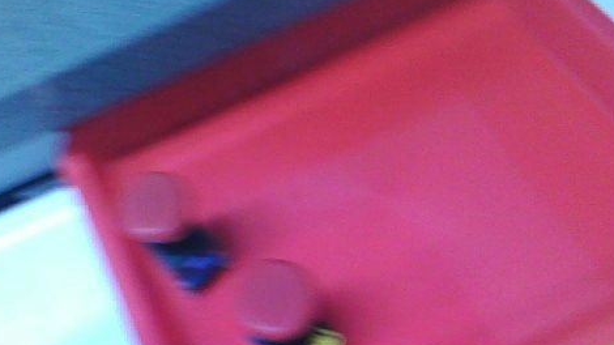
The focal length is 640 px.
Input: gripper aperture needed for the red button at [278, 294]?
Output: 0.034 meters wide.
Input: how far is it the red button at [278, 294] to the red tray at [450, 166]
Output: 0.163 meters
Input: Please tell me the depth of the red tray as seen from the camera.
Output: 0.380 meters from the camera.
